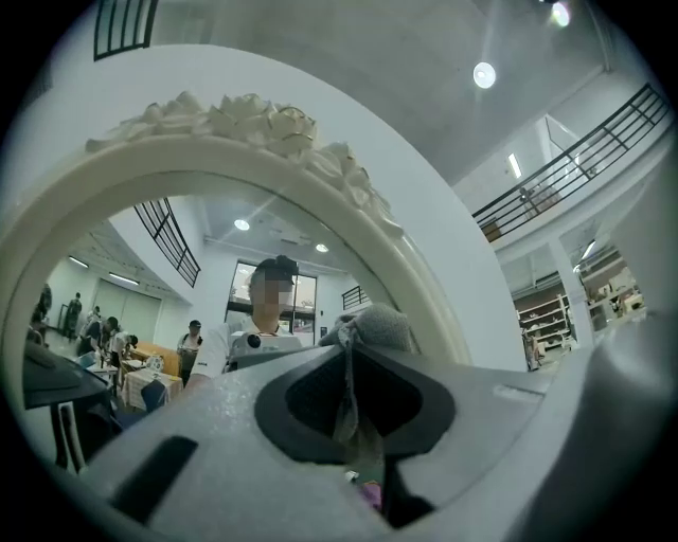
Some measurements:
range to the point at (306, 180)	4.8in
the cloth at (378, 325) camera depth	4.4in
depth to the point at (398, 232)	5.6in
distance from camera to the point at (421, 310)	5.4in
the point at (304, 216) z distance from camera	5.8in
the point at (268, 181) distance to camera	4.9in
the point at (375, 220) z distance from camera	5.4in
sensor-to-point at (348, 210) distance	5.2in
